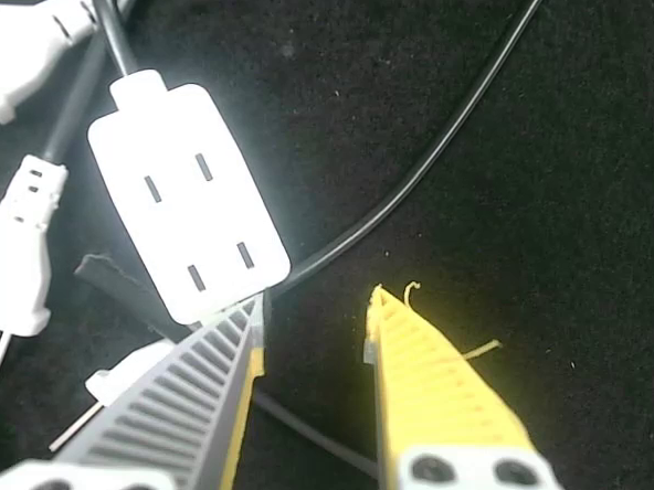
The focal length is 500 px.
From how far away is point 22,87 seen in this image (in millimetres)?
115

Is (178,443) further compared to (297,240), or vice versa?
(297,240)

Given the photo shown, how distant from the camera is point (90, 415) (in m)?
0.126

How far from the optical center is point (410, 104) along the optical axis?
0.140 metres

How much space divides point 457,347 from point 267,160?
0.077 meters

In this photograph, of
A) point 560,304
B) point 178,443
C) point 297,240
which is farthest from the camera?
point 560,304

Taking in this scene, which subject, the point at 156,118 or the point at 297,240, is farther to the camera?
the point at 297,240

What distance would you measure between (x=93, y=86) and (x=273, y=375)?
0.280 ft

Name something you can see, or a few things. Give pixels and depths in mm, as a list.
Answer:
- two-socket outlet (191, 202): 109 mm

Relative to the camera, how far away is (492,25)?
145 millimetres

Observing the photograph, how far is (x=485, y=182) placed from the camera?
0.147 m

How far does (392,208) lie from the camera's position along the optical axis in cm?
14.0

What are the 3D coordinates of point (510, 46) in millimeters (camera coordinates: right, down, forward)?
(53, -58, 147)

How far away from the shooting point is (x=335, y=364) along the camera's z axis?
0.140m

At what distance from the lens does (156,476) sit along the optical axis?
0.072 metres

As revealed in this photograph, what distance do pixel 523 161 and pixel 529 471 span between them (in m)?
0.100

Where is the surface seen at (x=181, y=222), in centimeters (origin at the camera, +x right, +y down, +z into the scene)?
(-3.2, -0.5, 10.9)

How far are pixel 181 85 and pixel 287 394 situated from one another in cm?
8.6
